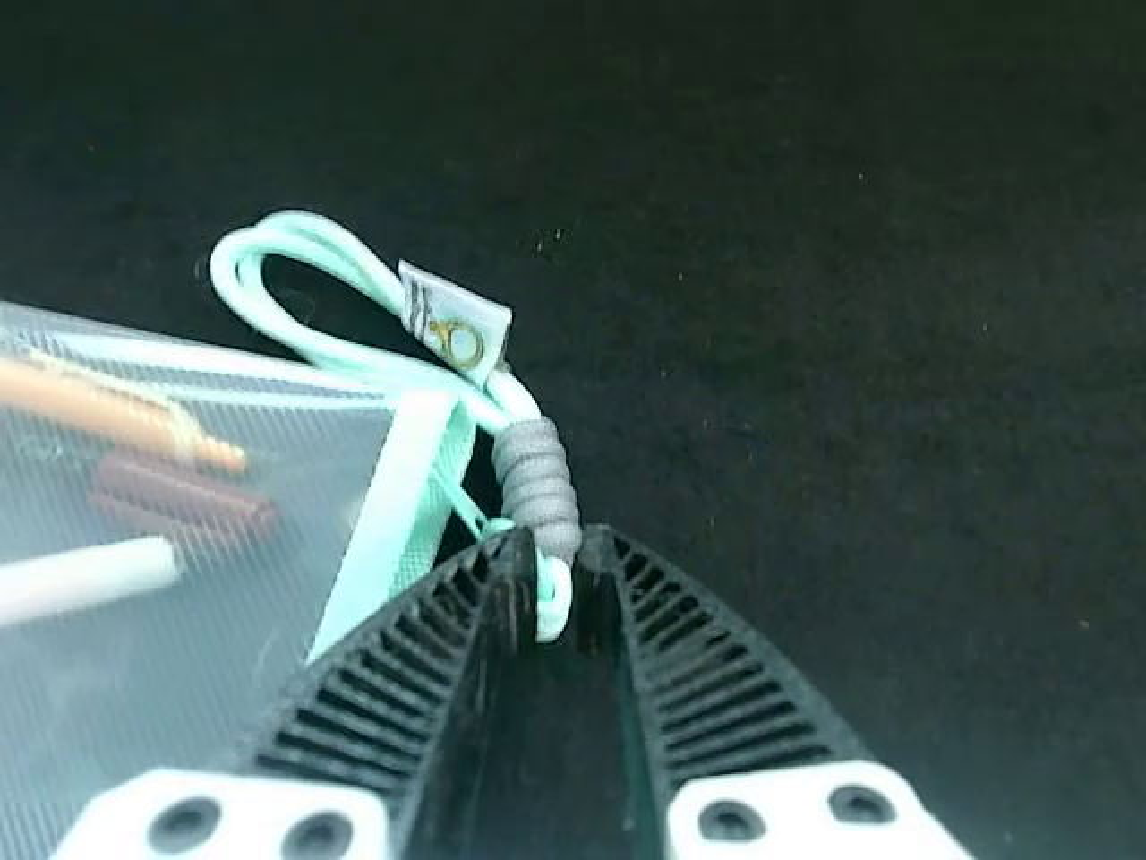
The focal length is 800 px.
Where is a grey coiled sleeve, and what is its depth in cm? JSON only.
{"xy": [536, 473], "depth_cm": 16.5}
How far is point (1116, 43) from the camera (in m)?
0.265
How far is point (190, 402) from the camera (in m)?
0.188
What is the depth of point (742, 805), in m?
0.078
